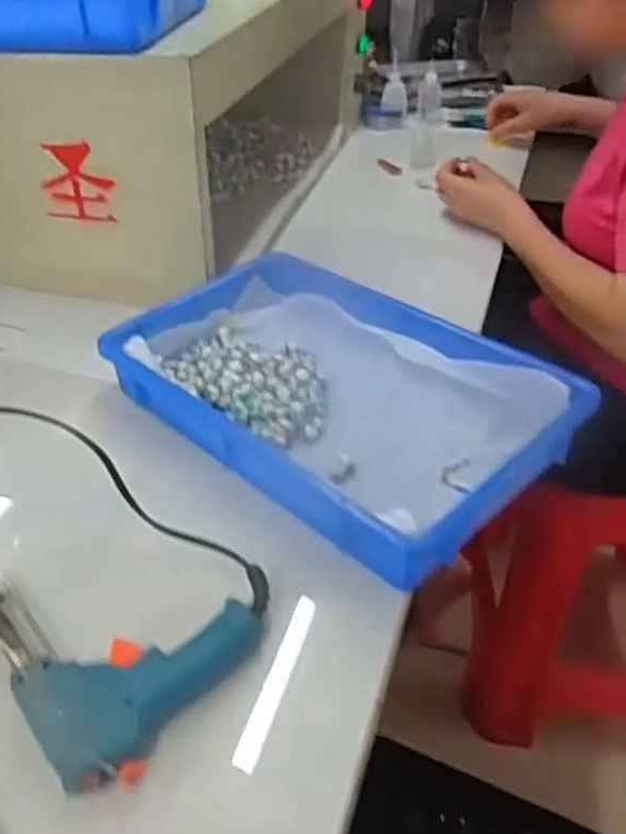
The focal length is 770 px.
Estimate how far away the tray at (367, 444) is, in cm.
68.1
